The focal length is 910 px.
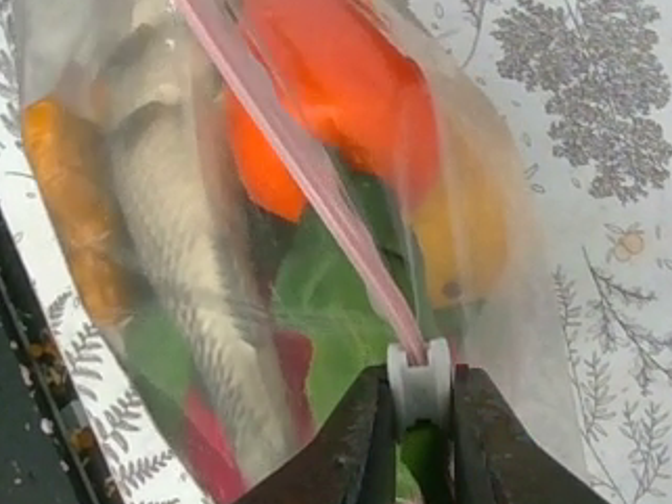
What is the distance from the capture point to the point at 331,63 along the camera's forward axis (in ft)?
0.556

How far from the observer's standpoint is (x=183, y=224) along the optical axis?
204mm

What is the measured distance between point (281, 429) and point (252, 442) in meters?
0.010

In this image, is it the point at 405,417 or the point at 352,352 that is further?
the point at 352,352

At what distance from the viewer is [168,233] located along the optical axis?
0.208 metres

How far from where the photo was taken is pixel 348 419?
4.52 inches

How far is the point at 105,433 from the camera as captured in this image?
427mm

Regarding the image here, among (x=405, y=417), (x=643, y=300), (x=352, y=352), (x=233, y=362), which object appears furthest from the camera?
(x=643, y=300)

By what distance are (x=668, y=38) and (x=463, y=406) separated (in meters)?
0.392

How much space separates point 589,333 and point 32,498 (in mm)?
268

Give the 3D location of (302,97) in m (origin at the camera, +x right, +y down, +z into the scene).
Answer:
(-0.006, -0.028, 0.165)

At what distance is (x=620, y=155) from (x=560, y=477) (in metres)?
0.379

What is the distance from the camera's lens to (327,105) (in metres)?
0.166

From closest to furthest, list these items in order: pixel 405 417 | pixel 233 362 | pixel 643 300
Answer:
pixel 405 417 → pixel 233 362 → pixel 643 300

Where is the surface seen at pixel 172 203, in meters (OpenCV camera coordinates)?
(-0.036, -0.011, 0.206)

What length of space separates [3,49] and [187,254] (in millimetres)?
315

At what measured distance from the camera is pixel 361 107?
16.8 cm

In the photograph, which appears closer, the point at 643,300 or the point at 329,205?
the point at 329,205

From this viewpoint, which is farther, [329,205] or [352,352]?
[352,352]

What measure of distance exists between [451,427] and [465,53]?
35.3cm

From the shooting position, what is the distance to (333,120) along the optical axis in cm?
16.6

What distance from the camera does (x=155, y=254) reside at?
0.695 ft

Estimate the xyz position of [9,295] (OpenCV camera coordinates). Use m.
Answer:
(-0.153, 0.021, 0.446)
